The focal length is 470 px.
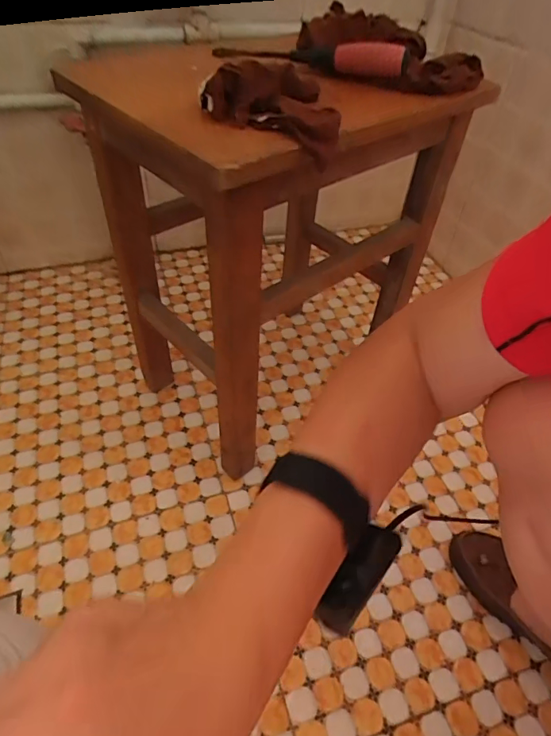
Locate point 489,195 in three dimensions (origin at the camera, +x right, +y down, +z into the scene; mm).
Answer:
(395, -319, 860)

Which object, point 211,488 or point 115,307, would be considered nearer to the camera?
point 211,488

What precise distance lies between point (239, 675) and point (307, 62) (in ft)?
1.588

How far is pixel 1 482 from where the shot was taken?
0.629 m

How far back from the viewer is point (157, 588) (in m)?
0.550

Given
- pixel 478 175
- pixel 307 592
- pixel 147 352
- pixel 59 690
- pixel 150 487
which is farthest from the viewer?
pixel 478 175

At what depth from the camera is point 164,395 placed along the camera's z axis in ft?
2.439

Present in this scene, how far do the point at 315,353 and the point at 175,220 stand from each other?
1.163ft

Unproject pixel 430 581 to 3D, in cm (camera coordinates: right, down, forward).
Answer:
(19.0, 26.1, 57.1)

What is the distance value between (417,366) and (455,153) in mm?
366

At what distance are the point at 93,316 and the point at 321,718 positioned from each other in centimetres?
69.6

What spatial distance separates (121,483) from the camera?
639mm

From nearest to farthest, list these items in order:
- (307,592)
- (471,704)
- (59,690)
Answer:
1. (59,690)
2. (307,592)
3. (471,704)

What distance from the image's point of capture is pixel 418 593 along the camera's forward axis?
56.0cm

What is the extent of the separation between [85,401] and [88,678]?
1.997 feet

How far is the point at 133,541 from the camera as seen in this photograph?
0.586 metres

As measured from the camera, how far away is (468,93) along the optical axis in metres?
0.455

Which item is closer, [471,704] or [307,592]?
[307,592]

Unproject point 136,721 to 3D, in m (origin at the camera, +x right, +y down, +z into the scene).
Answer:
(-0.048, 0.122, 0.162)

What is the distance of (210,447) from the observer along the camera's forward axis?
686mm

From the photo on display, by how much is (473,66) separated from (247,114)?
26.8 centimetres

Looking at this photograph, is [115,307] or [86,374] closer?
[86,374]

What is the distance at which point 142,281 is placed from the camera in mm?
599
